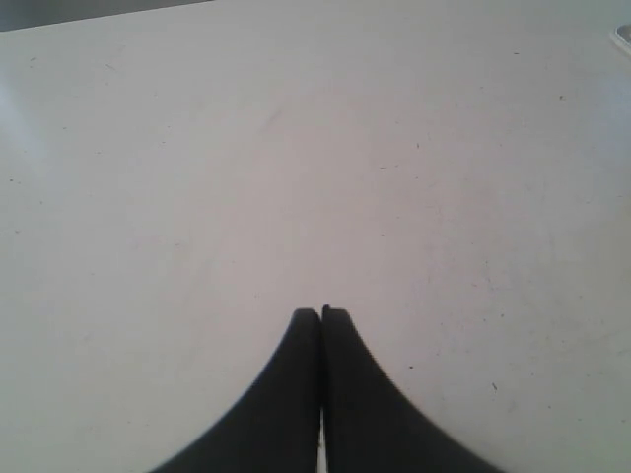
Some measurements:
1. Does the white counter at (x=296, y=147) or point (x=425, y=39) sit farther from the camera?
Point (x=425, y=39).
2. Range to point (x=553, y=408)?
21.8 cm.
3. Which one's further back, point (x=82, y=433) or point (x=92, y=276)?
Point (x=92, y=276).
4. How far from point (x=422, y=301) is the white counter at (x=296, y=147)?
17.5 cm.
5. Can you tell how far point (x=559, y=27) is from the camera?
50.3 cm.
6. How much distance separates the camera from point (x=422, y=301)?
26.6 cm.
7. Tell me the distance from the viewpoint to point (x=212, y=185).
35.7 cm.
